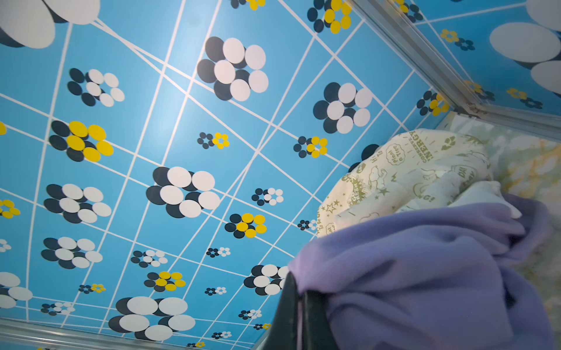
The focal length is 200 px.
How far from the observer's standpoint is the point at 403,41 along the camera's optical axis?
391 mm

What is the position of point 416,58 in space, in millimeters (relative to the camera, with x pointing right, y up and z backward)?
(253, 219, -411)

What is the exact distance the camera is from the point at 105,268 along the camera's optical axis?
57.0 centimetres

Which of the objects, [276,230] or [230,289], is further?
[230,289]

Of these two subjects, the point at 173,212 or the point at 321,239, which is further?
the point at 173,212

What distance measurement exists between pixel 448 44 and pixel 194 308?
98.5 cm

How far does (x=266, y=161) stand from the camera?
492mm

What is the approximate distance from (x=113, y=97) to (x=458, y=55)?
0.673m

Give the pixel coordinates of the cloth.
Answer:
[425, 273]

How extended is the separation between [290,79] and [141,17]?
0.919 ft

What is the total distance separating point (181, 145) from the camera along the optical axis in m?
0.449

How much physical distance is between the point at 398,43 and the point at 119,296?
40.01 inches

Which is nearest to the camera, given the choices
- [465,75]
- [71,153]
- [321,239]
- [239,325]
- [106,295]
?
[321,239]

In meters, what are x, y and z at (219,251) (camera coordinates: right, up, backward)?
(-0.229, -0.236, -0.598)

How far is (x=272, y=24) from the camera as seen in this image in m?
0.371

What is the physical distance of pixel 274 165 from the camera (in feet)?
1.639

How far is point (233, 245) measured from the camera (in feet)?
1.950

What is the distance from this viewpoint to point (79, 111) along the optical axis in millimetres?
397
